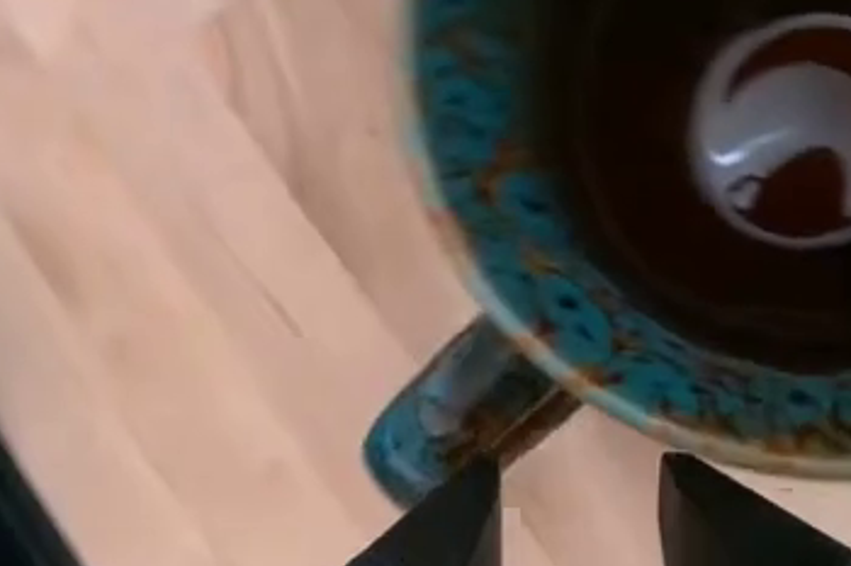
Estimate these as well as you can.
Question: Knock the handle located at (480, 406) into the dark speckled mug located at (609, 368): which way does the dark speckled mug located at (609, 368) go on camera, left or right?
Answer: Right.

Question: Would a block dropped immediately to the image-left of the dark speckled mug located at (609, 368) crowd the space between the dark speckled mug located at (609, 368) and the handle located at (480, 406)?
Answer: Yes.

